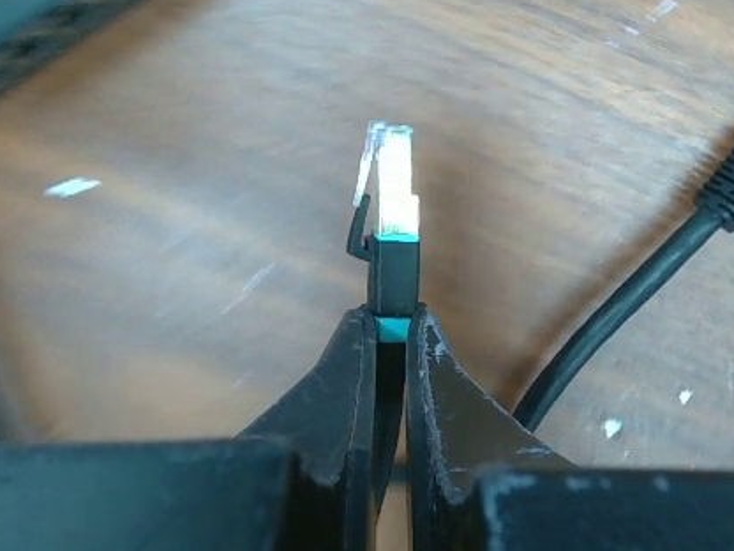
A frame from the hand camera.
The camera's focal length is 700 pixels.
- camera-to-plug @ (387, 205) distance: 13.1cm
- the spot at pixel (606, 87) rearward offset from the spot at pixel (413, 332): 2.9cm
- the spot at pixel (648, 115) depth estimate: 16.0cm
